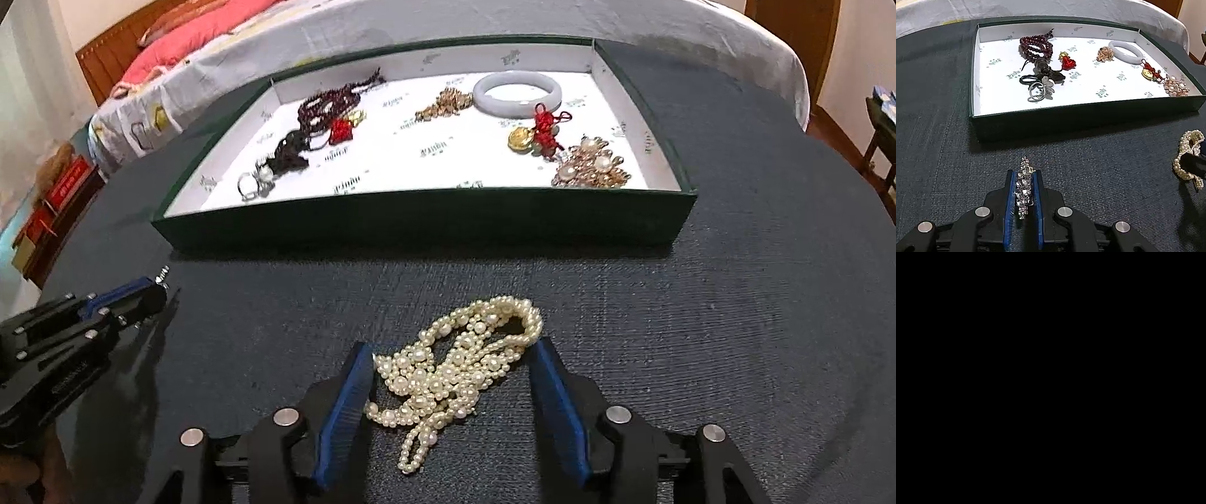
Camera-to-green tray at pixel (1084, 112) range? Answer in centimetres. about 15.4 centimetres
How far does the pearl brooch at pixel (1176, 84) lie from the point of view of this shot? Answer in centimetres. about 23.7 centimetres
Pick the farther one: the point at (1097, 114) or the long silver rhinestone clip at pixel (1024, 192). the point at (1097, 114)
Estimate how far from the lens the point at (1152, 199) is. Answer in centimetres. about 13.8 centimetres
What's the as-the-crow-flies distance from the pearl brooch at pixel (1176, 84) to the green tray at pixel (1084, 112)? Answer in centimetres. about 19.8 centimetres
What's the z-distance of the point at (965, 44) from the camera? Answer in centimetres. about 27.8 centimetres
